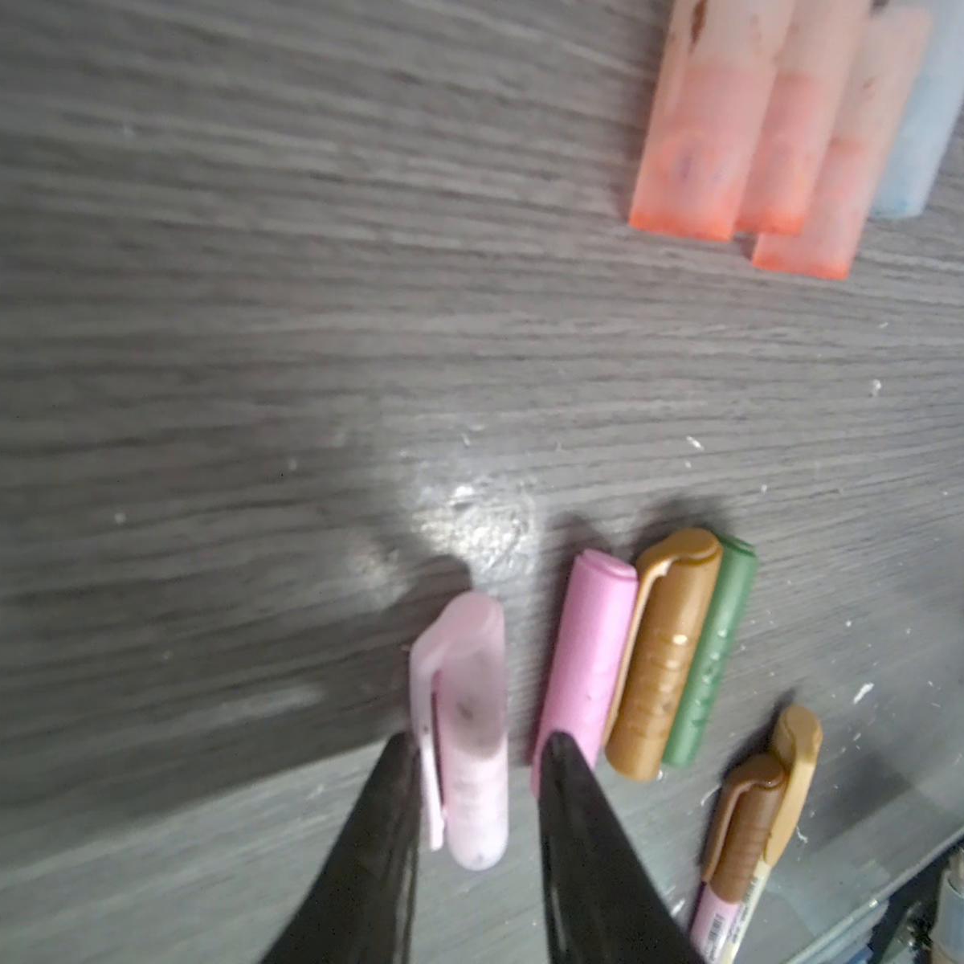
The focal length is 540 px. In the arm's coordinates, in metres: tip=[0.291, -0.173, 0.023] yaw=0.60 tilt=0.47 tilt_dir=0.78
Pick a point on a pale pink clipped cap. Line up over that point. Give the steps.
Pale pink clipped cap: at (466, 667)
Where the gripper would land: (467, 765)
Error right in the image ≈ 0.001 m
Error up in the image ≈ 0.017 m
Image right, in the arm's axes = (cos(yaw), sin(yaw)) = (cos(0.60), sin(0.60)) = (0.825, 0.565)
Image up, in the arm's axes = (-sin(yaw), cos(yaw)) = (-0.565, 0.825)
Move = error right · image right + error up · image up = 0.001 · (0.825, 0.565) + 0.017 · (-0.565, 0.825) = (-0.009, 0.015) m
Goal = tip + move = (0.291, -0.173) + (-0.009, 0.015) = (0.282, -0.158) m
Length of the move = √((-0.009)² + 0.015²) = 0.017 m
Lined up to begin with (within 0.02 m)? 0.017 < 0.02, so yes
